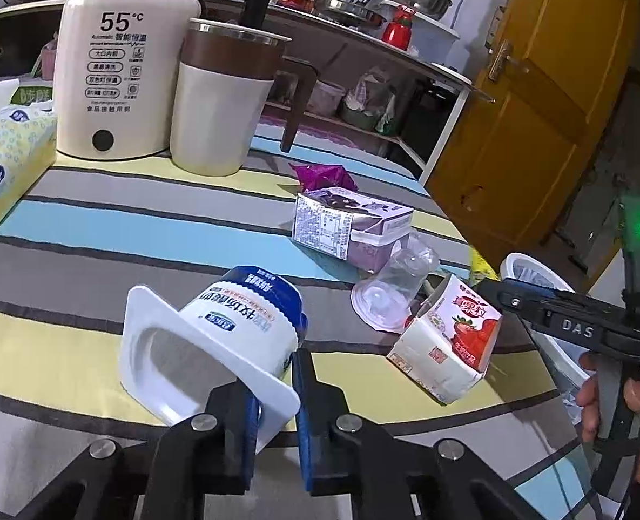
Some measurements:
1. Distance of the point at (61, 138) relative to the point at (428, 483)? [centimeters]
34.9
2. What is the true 3D distance from the point at (475, 159) to the point at (343, 376)? [centimeters]
127.9
3. camera to the point at (384, 2) distance pls
[centimeters]
86.6
4. What's the distance between the point at (384, 2) and the point at (493, 257)? [centimeters]
124.9
5. Tell me how far into the scene the point at (428, 483) sits, measured from the camera. [centimeters]
6.4
6. Please tell me the depth of the point at (389, 130) as seen from the camera. [centimeters]
125.5
7. Identify the one closer to the camera: the point at (475, 159) or the point at (61, 138).
point at (61, 138)
8. Which is the closer of the two, the point at (343, 376) or the point at (493, 257)?
point at (343, 376)
